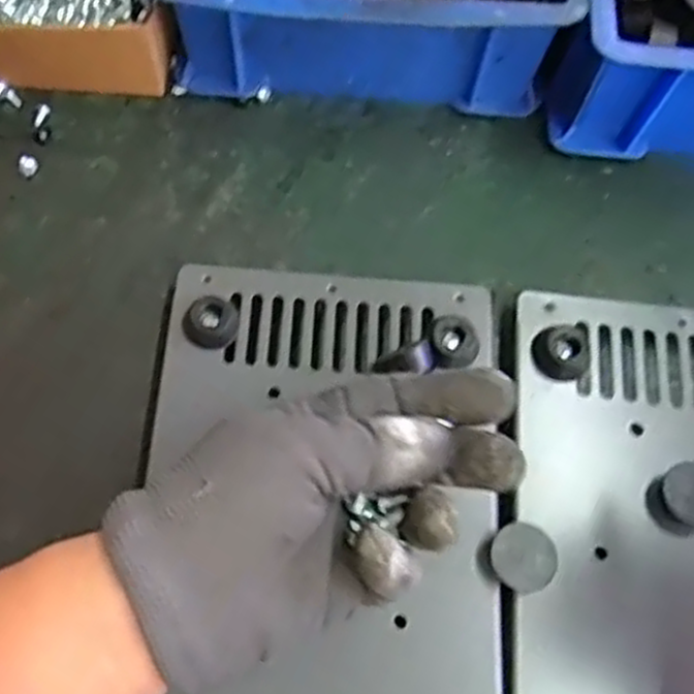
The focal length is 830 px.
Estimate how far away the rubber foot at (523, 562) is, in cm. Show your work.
Edge pixels: (522, 521), (522, 595)
Actual size ≈ 3.0 cm
Size in the image = 595 - 521 = 74 px
Distance = focal length × actual size / size in the image = 830 × 3.0 / 74 = 33.6 cm
